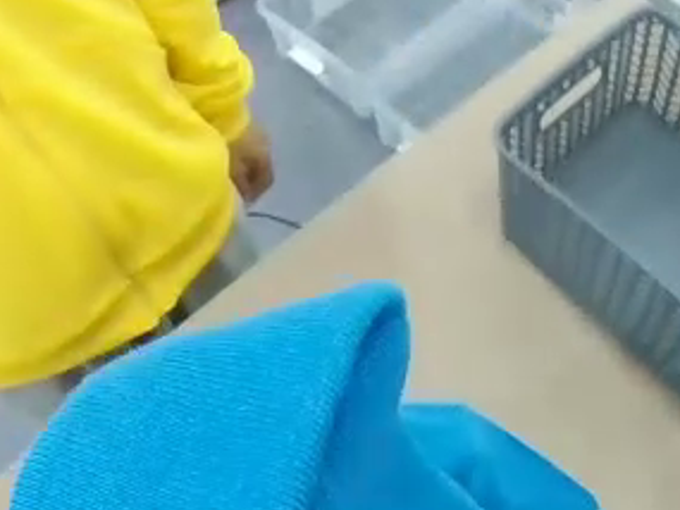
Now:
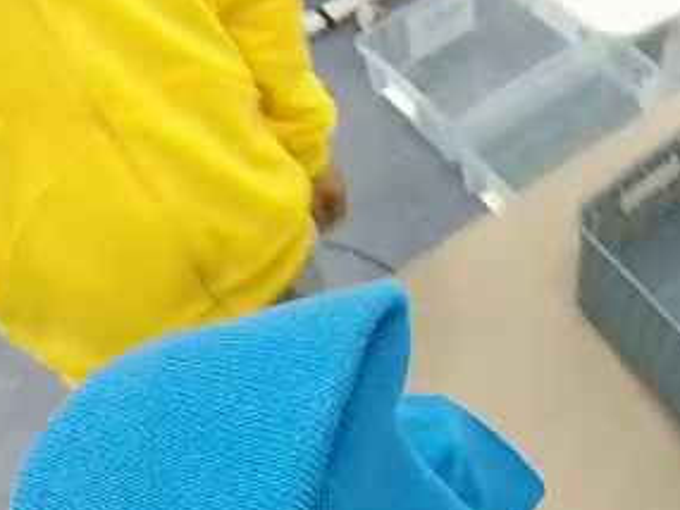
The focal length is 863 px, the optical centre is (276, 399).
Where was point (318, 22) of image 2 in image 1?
out of view
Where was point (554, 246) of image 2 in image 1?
[473, 175]
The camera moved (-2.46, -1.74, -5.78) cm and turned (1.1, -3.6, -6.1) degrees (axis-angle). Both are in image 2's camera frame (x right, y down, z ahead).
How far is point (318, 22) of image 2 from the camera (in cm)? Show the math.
Same point in image 1: out of view, so can't triangulate
Depth ≈ 211.4 cm
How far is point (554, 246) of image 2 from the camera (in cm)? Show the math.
Same point in image 1: (473, 175)
Lens distortion: too large to triangulate
Depth ≈ 79.8 cm
